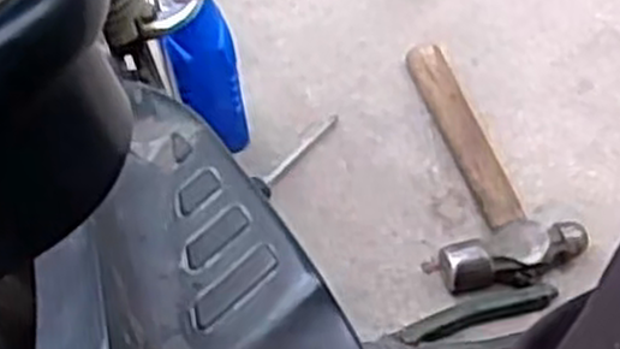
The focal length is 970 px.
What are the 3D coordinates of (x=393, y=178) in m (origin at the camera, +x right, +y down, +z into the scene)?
(0.068, 0.004, 0.786)

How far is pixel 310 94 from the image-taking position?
846 mm

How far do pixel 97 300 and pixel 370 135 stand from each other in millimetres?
528

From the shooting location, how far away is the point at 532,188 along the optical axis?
2.518 feet

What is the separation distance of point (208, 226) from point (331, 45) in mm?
538

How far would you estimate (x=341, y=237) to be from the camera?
0.751m

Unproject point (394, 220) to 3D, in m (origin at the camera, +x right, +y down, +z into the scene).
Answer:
(0.067, 0.037, 0.761)

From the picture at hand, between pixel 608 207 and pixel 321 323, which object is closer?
pixel 321 323

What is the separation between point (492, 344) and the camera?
68.1 centimetres

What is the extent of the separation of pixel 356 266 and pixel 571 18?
335mm

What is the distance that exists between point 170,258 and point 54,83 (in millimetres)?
134

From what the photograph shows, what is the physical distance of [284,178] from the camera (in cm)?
78.8

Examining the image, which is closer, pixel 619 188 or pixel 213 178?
pixel 213 178

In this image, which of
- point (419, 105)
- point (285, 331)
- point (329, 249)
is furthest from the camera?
point (419, 105)

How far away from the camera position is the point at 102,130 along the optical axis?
251mm

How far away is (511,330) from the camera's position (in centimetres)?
69.2

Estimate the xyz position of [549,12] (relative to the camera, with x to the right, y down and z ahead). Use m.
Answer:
(0.222, -0.149, 0.899)

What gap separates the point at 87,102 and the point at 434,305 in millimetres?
511

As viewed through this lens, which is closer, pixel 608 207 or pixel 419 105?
pixel 608 207

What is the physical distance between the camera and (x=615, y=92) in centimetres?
83.1

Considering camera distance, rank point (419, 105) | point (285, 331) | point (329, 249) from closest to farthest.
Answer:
point (285, 331) < point (329, 249) < point (419, 105)

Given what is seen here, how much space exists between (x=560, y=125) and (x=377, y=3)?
21.2 centimetres

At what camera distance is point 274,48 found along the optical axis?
0.881 meters
